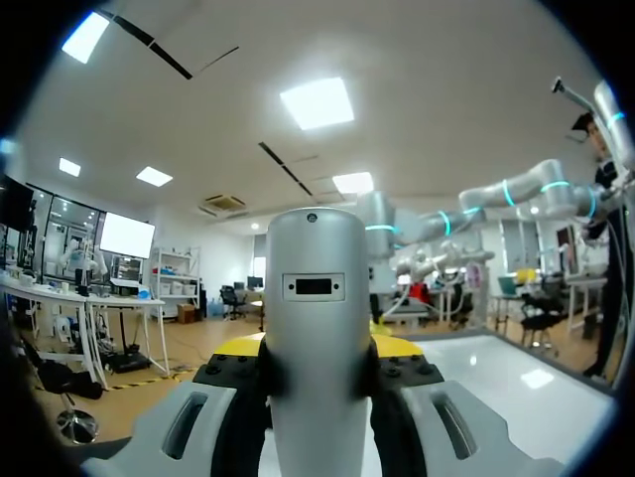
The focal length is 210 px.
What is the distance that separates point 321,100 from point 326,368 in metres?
2.081

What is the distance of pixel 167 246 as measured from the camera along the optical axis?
3.798 metres

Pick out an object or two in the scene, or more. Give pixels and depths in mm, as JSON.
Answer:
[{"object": "probe", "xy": [317, 318], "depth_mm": 79}]

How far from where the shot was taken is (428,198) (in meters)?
3.797

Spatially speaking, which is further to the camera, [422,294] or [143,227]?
[422,294]

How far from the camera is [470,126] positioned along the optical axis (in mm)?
1746

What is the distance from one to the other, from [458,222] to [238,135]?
2.474 metres

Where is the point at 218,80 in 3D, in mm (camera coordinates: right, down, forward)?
(-963, -1530, 1319)

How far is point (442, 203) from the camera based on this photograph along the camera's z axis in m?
3.909

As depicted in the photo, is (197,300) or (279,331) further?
(197,300)

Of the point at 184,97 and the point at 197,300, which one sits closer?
the point at 184,97

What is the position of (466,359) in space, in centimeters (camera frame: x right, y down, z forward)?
(36.8, 28.9, 38.6)

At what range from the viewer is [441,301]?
12.801 ft

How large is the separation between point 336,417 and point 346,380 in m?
0.020

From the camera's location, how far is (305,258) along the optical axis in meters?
0.083

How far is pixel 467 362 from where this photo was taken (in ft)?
1.211

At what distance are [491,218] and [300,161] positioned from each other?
4653mm

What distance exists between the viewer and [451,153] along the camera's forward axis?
7.691 ft
